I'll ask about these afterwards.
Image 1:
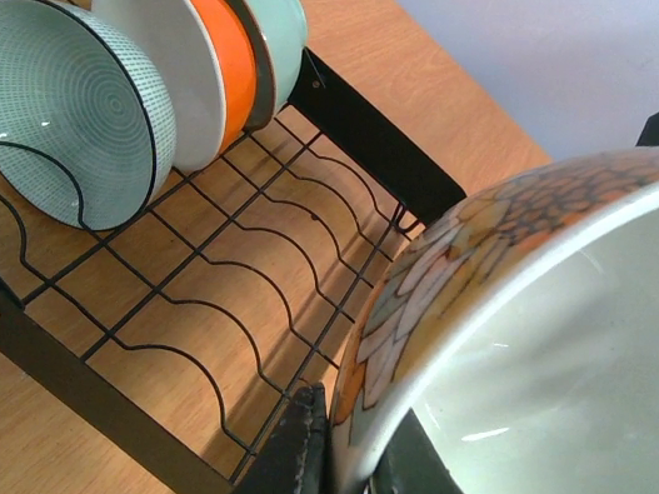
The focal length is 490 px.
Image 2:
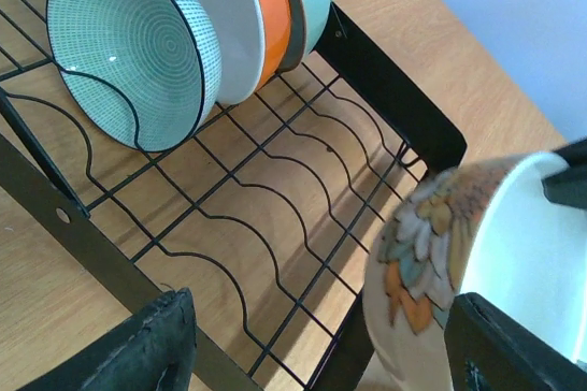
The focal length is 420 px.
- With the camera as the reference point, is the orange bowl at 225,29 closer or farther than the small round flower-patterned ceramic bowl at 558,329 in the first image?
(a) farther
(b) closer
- a
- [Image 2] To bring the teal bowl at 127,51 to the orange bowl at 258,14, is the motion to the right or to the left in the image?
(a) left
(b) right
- b
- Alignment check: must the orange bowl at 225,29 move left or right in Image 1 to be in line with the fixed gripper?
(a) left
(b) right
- b
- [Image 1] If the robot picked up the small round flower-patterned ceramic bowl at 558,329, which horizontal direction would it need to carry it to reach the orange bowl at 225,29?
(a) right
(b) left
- b
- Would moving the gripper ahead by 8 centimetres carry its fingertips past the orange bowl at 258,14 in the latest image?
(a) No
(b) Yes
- a
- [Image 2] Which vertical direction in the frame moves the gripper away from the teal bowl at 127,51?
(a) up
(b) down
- b
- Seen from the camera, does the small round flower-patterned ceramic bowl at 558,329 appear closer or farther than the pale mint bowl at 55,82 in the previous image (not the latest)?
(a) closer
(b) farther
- a
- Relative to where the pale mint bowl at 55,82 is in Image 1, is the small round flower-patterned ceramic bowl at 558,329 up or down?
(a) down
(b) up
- a
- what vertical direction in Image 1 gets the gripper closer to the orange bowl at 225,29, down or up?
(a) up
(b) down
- a
